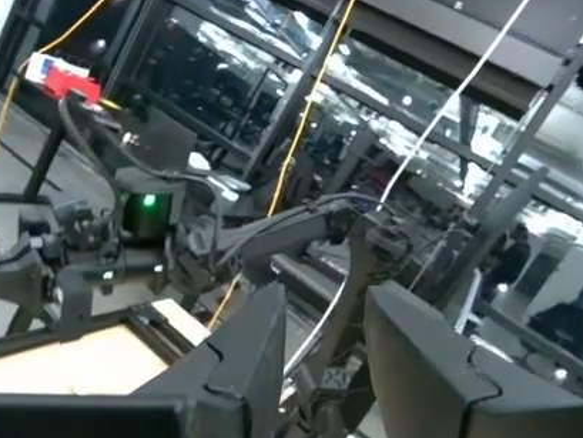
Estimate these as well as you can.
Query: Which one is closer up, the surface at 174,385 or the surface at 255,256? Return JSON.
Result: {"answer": "surface at 174,385"}
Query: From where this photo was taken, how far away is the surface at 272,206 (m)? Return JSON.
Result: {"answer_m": 2.64}
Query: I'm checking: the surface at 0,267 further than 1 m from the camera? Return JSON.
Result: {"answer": false}
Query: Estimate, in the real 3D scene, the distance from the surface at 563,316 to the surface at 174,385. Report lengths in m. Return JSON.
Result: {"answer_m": 3.85}
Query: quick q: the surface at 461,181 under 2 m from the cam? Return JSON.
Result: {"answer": false}
